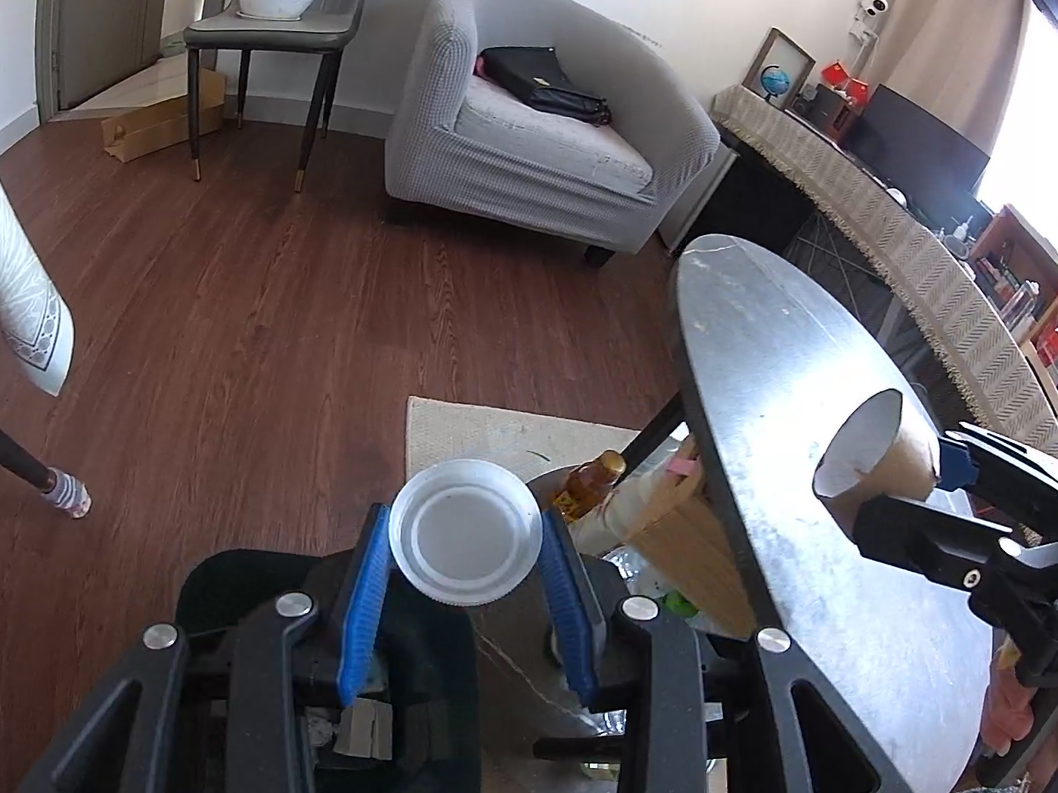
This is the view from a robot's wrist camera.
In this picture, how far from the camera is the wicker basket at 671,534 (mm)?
294 millimetres or so.
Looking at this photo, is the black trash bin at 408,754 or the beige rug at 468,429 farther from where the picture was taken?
I'd go with the beige rug.
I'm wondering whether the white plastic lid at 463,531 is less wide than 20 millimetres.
No.
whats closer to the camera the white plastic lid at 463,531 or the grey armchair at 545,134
The white plastic lid is in front.
